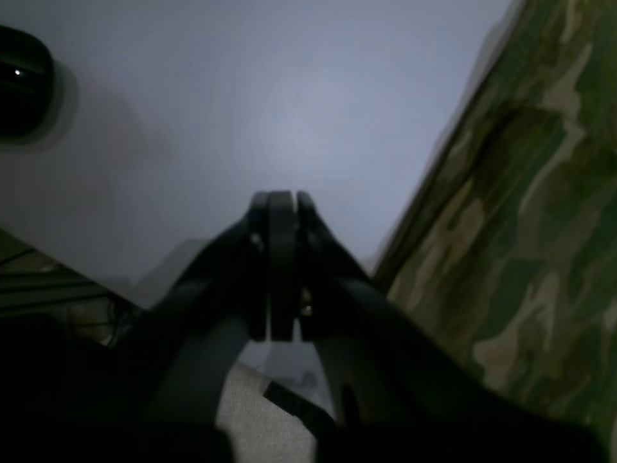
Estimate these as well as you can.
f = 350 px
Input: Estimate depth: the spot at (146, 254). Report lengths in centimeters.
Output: 20.4 centimeters or so.
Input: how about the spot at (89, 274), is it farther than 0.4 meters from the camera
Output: no
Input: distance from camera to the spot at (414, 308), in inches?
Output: 7.6 inches, roughly.
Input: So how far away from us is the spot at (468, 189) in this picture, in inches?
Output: The depth is 8.0 inches.
